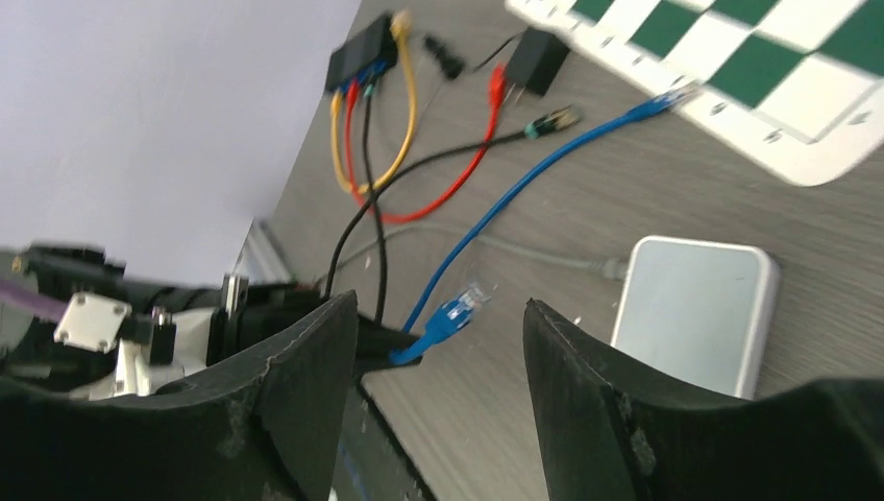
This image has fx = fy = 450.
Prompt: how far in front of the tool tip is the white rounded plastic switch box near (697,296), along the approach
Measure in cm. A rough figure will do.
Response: Roughly 5 centimetres.

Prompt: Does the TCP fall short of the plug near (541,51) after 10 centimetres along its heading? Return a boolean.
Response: True

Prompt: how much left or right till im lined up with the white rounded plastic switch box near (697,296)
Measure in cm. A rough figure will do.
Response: 14 centimetres right.

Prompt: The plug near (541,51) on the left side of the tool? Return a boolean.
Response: False

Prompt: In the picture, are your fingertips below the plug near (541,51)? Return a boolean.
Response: True.

